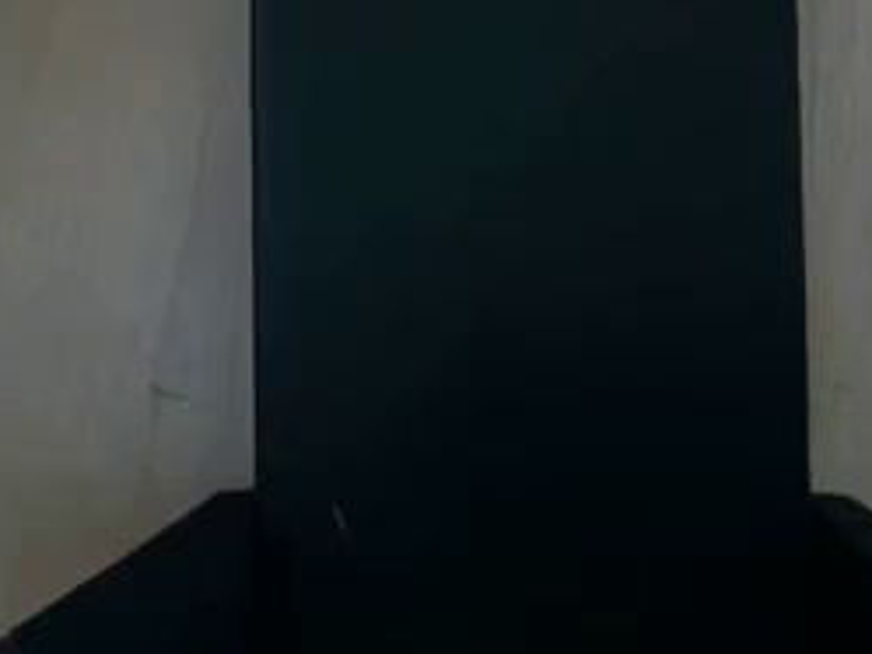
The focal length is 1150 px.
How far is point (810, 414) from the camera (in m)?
0.10
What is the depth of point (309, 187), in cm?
9.5
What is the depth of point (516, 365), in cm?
9.5
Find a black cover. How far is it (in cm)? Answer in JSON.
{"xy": [534, 480], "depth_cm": 9.5}
